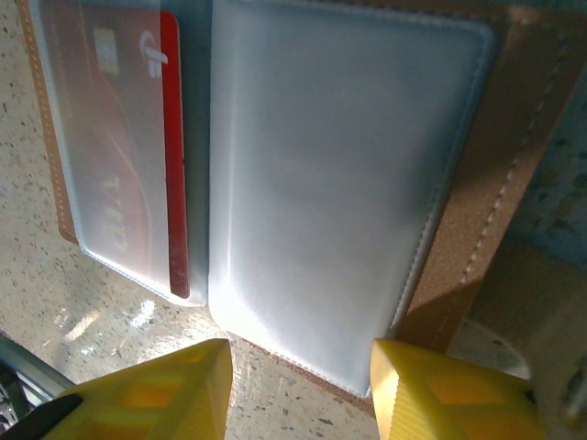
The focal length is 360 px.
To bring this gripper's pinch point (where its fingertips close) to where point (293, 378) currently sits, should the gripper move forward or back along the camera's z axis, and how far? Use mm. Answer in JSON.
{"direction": "forward", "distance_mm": 38}

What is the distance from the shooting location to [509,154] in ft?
0.21

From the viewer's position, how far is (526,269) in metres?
0.08

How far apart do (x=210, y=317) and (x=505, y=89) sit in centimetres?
12.2

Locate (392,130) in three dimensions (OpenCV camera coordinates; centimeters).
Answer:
(1.9, -1.8, 7.0)

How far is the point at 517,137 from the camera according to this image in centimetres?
6.2

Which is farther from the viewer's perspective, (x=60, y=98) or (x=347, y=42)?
(x=60, y=98)

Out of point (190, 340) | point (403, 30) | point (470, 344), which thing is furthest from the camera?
point (190, 340)

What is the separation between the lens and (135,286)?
0.16 metres

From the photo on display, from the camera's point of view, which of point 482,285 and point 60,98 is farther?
point 60,98

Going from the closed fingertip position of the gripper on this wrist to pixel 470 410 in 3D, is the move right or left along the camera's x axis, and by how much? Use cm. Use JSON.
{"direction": "right", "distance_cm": 2.8}

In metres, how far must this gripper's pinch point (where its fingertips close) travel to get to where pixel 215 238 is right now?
0.04

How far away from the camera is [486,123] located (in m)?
0.06

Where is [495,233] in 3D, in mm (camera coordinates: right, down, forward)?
(39, 2, 69)

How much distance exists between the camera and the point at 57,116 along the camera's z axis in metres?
0.12

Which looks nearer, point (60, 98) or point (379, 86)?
point (379, 86)

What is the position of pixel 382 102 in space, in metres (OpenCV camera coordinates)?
(0.017, -0.024, 0.069)

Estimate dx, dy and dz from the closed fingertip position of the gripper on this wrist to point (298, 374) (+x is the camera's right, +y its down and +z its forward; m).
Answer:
(0.000, 0.020, 0.035)

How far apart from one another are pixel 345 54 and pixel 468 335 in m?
0.07

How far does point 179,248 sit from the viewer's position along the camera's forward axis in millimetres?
114

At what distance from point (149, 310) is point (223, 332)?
44mm

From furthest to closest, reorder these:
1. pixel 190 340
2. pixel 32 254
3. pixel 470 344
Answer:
1. pixel 32 254
2. pixel 190 340
3. pixel 470 344

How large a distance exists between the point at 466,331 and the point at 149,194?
0.319 ft

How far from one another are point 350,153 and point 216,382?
0.190 feet

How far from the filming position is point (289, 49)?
0.07 m

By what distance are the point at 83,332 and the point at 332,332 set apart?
178 millimetres

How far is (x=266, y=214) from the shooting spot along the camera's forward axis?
9.2cm
